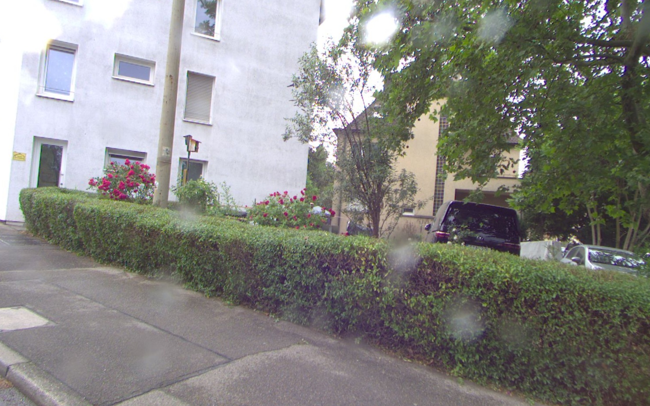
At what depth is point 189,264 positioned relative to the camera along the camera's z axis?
6.14m

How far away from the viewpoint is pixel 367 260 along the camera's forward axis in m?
4.45

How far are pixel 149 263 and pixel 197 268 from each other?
130 centimetres

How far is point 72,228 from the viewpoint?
8.37 meters

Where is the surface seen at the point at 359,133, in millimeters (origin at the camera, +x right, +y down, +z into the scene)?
(528, -1025, 6703)

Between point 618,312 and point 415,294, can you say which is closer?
point 618,312

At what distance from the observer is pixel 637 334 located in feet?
10.4

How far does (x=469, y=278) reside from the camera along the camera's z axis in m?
3.76

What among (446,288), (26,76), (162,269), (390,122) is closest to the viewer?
(446,288)

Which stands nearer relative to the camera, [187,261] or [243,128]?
[187,261]

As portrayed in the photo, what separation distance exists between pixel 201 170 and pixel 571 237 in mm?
19486

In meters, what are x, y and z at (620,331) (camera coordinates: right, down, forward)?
(2.20, 0.92, 3.23)

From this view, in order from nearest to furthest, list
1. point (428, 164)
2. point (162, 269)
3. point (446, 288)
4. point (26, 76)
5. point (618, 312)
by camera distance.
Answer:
1. point (618, 312)
2. point (446, 288)
3. point (162, 269)
4. point (26, 76)
5. point (428, 164)

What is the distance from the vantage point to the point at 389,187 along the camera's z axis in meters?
6.95

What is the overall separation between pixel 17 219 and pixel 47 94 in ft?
11.6

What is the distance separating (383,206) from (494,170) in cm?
199

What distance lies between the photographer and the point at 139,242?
268 inches

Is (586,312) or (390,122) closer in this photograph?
(586,312)

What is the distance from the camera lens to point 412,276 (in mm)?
4252

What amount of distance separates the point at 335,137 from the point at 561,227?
20.5 meters

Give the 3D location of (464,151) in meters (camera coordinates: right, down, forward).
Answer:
(3.22, -1.15, 10.09)

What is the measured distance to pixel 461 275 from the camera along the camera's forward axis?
393 cm

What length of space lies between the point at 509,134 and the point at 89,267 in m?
7.77
